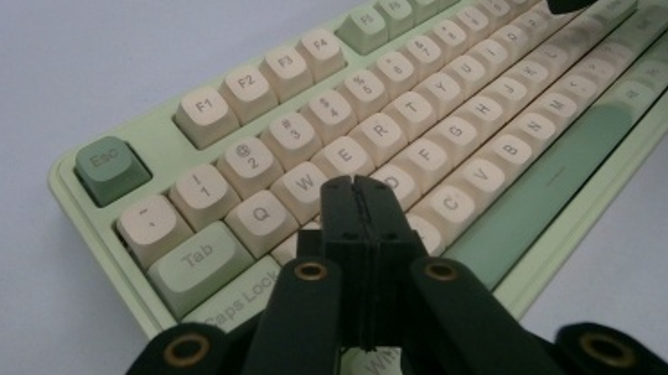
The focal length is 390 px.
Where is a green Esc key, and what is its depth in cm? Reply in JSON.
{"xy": [110, 171], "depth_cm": 12.4}
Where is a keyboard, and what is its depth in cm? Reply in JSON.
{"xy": [500, 104], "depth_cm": 16.2}
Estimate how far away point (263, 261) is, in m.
0.12
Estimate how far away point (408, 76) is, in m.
0.16
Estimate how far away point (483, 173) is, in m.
0.14
